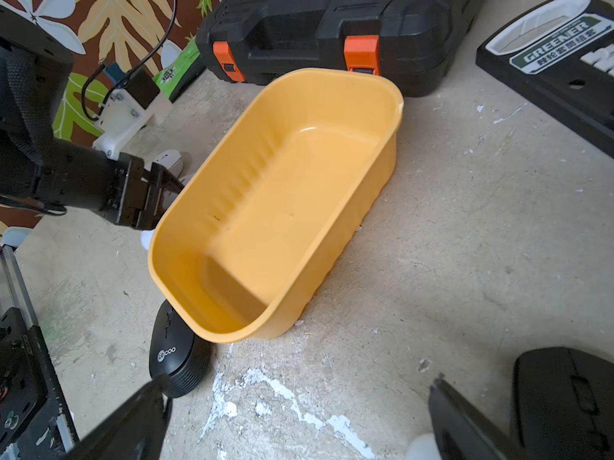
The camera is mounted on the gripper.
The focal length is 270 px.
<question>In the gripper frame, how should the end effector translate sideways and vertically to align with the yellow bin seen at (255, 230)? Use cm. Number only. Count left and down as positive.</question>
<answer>[4.3, 3.8]</answer>
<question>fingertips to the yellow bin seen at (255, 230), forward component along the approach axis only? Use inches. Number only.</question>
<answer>8.4</answer>
